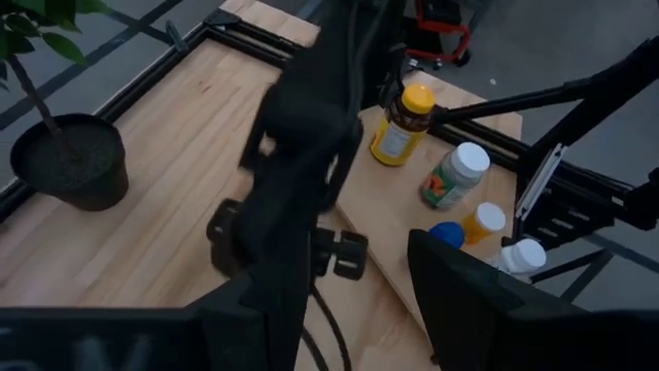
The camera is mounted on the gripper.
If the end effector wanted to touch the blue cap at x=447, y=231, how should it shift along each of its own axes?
right: 13.3 cm, down: 13.6 cm, forward: 27.7 cm

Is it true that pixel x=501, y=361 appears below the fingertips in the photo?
yes

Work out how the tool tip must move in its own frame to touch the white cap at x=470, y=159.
right: 18.0 cm, down: 6.3 cm, forward: 35.1 cm

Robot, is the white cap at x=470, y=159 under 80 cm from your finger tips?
yes

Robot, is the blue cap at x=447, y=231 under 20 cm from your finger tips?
no

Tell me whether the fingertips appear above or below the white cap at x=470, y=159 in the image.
below

